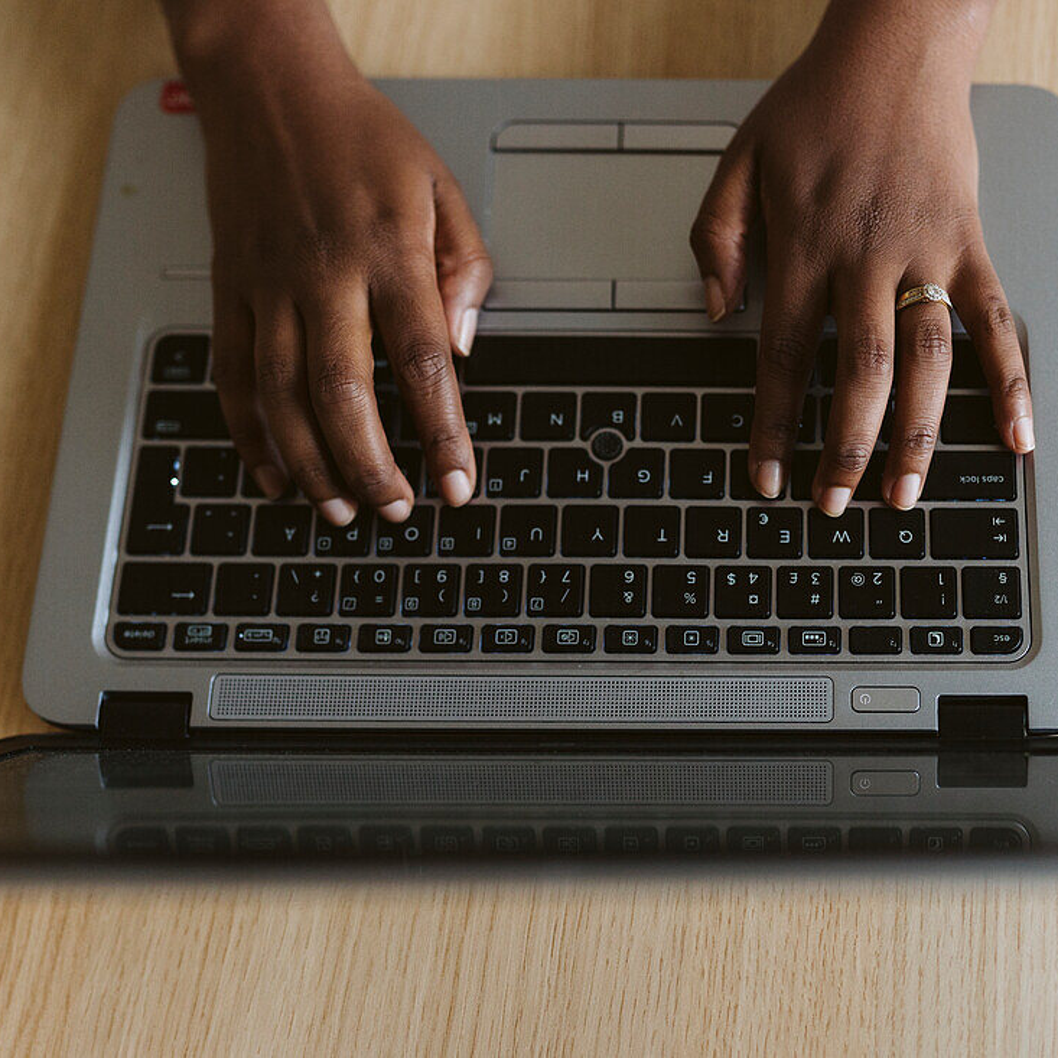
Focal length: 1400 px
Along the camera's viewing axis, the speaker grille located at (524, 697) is 16.4 inches out.
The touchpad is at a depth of 18.5 inches.
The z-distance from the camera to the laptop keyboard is 17.1 inches.
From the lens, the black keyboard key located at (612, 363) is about 17.7 inches away.
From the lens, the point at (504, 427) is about 17.6 inches away.
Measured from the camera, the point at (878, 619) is 16.4 inches away.
